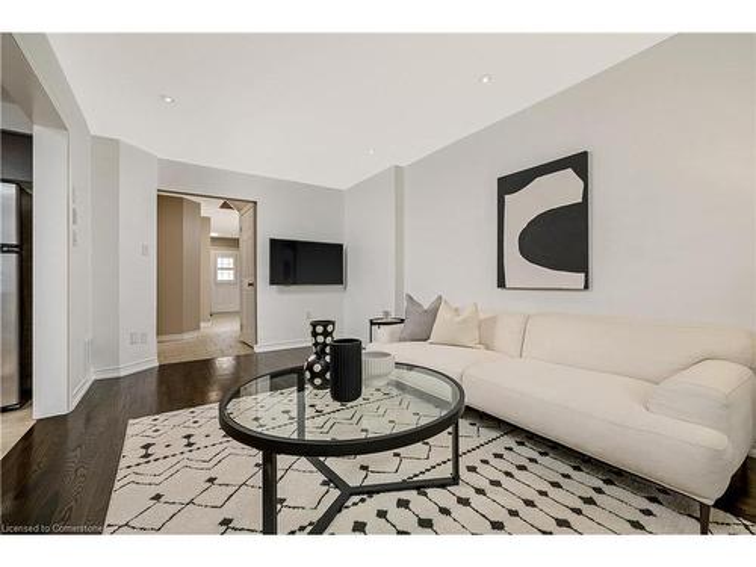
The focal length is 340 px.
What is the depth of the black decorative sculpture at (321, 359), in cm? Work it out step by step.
Endpoints: (323, 319), (316, 389)
Physical size: about 36.5 cm
Size in the image = sqrt((323 - 316)^2 + (389 - 319)^2) = 70 px
Depth = focal length * physical size / size in the image = 340 * 36.5 / 70 = 177.3 cm
